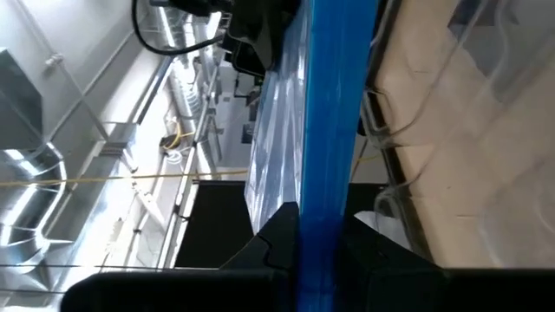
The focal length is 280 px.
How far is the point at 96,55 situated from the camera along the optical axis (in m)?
3.199

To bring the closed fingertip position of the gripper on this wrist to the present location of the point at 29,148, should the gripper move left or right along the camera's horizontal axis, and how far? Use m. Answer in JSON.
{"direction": "left", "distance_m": 1.771}

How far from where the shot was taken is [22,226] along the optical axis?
6.408 feet

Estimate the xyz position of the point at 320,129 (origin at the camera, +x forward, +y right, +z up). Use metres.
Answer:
(0.073, 0.010, 0.008)

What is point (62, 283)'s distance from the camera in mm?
2267

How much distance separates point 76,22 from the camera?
9.508 ft

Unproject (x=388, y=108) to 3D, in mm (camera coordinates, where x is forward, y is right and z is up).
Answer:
(534, 208, 97)

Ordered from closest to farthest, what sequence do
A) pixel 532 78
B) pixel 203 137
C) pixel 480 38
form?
pixel 532 78
pixel 480 38
pixel 203 137

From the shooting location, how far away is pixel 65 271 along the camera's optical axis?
230.0 centimetres

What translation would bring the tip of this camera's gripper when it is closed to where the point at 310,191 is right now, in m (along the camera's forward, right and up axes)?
(-0.033, -0.002, 0.011)

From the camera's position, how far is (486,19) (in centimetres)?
28.9

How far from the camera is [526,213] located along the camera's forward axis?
0.238 meters

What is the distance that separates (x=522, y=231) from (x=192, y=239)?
6.973 feet

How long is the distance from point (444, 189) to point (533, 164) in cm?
12.6

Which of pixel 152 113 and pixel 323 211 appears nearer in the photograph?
pixel 323 211

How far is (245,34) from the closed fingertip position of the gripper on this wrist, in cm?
18.7

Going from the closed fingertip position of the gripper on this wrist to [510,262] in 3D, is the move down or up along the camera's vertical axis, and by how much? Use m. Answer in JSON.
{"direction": "down", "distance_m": 0.074}

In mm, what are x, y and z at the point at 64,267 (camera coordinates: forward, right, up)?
(2296, -1779, -890)

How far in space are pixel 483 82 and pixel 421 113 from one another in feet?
0.416

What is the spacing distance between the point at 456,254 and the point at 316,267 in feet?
1.076

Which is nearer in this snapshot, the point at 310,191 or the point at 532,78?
the point at 310,191

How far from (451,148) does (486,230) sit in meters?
0.105

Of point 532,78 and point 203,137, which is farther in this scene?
point 203,137

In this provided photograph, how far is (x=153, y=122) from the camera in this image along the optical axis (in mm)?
3962

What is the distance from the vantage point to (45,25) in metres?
2.543

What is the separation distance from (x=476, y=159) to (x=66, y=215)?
3.166 meters

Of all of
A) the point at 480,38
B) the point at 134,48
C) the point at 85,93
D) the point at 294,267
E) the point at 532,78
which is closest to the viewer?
the point at 294,267
